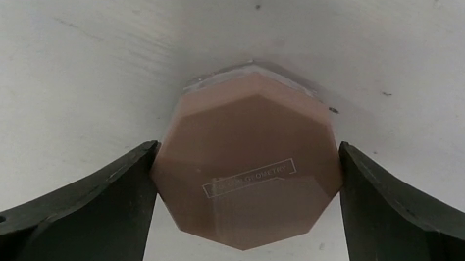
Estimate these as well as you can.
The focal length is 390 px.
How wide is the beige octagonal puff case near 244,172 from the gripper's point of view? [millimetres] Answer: 61 millimetres or so.
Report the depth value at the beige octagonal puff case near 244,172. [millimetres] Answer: Approximately 128 millimetres.
